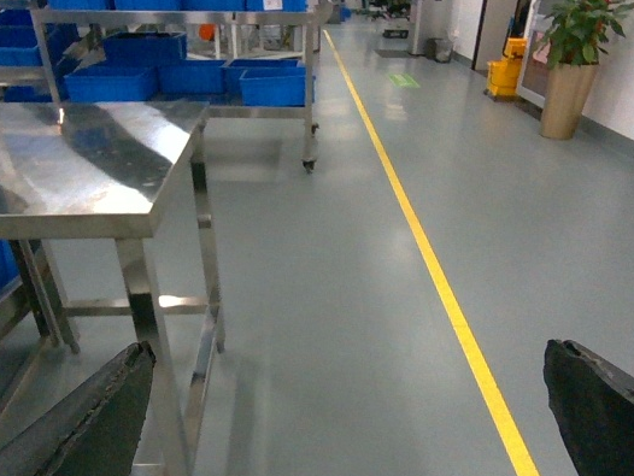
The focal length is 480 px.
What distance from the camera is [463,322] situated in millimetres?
1720

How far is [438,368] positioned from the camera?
59.47 inches

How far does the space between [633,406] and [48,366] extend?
5.477 ft

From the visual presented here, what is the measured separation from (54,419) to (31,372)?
1.602m

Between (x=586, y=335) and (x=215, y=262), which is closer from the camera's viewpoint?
(x=215, y=262)

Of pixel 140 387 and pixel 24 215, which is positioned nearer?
pixel 140 387

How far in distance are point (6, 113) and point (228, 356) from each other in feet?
2.946

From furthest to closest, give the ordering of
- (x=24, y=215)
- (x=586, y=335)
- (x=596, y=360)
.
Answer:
(x=586, y=335) → (x=24, y=215) → (x=596, y=360)

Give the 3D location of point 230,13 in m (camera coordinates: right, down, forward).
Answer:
(-0.459, -1.188, 2.587)

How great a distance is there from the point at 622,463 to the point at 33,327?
6.007 ft

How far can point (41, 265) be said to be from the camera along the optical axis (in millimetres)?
1318

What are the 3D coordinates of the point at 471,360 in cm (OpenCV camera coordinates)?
(49.1, 39.3, 154.6)

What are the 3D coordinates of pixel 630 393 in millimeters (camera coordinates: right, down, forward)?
(55, 28, 86)

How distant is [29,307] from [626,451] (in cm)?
163.1

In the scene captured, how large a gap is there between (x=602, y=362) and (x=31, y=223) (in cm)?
69.2

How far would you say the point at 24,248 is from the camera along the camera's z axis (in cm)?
128.0

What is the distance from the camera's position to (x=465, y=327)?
5.575 feet

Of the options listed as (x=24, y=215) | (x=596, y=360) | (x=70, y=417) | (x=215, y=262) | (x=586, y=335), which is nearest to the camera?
(x=70, y=417)

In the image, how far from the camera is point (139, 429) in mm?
91

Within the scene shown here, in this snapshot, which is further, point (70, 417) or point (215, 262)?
point (215, 262)

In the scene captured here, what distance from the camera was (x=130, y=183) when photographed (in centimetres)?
72.5

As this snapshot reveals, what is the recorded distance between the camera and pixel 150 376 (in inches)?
3.91

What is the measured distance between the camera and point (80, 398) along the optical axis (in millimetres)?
78
